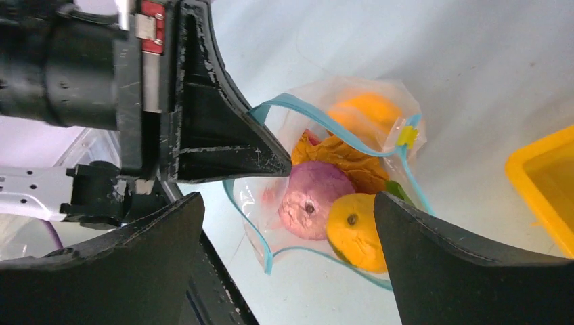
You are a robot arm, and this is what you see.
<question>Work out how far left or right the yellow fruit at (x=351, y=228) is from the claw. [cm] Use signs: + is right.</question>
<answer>+4.3</answer>
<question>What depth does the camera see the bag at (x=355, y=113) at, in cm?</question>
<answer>33.1</answer>
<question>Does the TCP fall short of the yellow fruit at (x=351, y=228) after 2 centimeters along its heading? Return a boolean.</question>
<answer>False</answer>
